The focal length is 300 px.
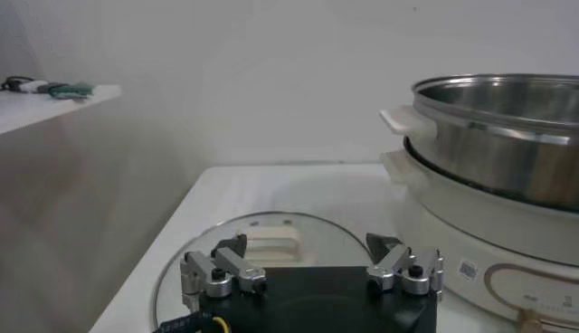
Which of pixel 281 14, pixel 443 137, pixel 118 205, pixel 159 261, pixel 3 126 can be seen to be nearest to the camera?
pixel 443 137

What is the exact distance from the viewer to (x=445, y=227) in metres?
0.324

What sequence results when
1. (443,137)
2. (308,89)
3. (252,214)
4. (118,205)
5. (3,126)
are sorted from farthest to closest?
(118,205) → (308,89) → (252,214) → (3,126) → (443,137)

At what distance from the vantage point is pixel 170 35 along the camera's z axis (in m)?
0.613

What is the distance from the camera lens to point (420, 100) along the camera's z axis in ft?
1.083

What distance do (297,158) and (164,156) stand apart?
32.3 centimetres

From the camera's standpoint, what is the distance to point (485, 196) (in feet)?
0.892

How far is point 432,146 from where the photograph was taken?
0.319 meters

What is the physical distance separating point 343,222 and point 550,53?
0.551m

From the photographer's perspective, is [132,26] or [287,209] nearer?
[287,209]

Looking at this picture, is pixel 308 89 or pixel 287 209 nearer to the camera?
pixel 287 209

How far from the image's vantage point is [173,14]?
0.598 meters

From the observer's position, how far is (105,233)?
0.816 meters

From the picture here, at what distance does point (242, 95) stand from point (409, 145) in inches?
15.89

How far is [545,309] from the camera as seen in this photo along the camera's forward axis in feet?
0.896

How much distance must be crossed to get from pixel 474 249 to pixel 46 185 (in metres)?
0.949

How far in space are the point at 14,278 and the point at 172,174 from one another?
0.656 meters

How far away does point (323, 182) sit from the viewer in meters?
0.619

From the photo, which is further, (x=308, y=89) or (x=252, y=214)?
(x=308, y=89)

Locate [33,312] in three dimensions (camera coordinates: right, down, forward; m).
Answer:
(-0.842, 0.464, 0.957)

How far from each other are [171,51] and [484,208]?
0.628 meters

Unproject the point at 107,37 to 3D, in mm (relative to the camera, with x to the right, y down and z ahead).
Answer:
(-391, -277, 620)

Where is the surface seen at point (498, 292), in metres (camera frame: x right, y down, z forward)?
(0.205, 0.123, 0.294)
